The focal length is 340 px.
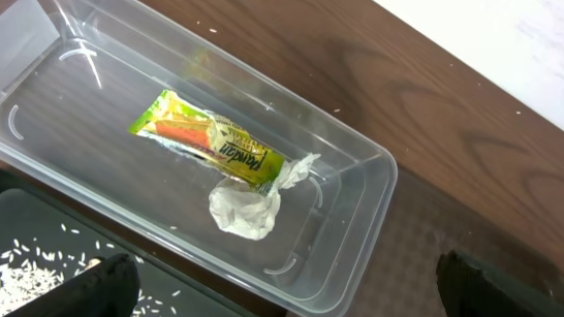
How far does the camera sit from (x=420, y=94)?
0.41m

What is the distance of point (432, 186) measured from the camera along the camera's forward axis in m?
0.38

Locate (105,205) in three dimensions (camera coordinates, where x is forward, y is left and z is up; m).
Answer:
(0.262, 0.137, -0.037)

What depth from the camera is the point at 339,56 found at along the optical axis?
15.60 inches

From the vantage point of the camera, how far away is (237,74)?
258 mm

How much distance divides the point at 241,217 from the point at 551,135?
1.459ft

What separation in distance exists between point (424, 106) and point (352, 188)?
0.18 m

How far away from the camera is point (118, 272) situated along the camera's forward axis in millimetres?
88

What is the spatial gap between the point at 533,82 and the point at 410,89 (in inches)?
6.57

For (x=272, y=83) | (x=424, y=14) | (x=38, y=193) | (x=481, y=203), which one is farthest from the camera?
(x=424, y=14)

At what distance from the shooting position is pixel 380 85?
0.40 m

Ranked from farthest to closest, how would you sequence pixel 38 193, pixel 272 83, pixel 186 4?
pixel 186 4 > pixel 38 193 > pixel 272 83

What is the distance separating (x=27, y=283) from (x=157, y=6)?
28.3 cm

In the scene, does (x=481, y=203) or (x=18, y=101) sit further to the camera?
(x=481, y=203)

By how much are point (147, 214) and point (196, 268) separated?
0.212ft

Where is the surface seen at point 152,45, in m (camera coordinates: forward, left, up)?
(0.279, 0.109, 0.094)

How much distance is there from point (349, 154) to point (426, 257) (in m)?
0.17

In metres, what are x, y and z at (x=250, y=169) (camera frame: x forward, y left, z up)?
(0.291, 0.027, -0.010)

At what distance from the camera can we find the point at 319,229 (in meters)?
0.33

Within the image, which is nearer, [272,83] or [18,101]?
[272,83]

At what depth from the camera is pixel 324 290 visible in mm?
236

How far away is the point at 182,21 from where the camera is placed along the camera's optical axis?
1.170 feet

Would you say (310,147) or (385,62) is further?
(385,62)
